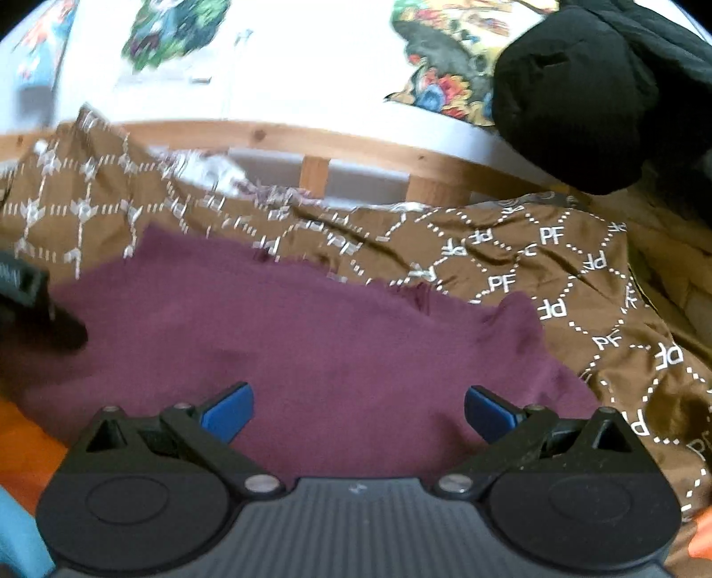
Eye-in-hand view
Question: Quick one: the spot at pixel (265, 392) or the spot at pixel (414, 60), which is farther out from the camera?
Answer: As for the spot at pixel (414, 60) and the spot at pixel (265, 392), the farther away is the spot at pixel (414, 60).

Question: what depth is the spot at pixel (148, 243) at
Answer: The camera sees the spot at pixel (148, 243) at a depth of 28.3cm.

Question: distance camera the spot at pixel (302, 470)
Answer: The spot at pixel (302, 470) sits 13.8cm from the camera.

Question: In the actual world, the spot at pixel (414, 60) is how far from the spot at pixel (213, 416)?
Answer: A string stretched from the spot at pixel (414, 60) to the spot at pixel (213, 416) would measure 71.0cm.

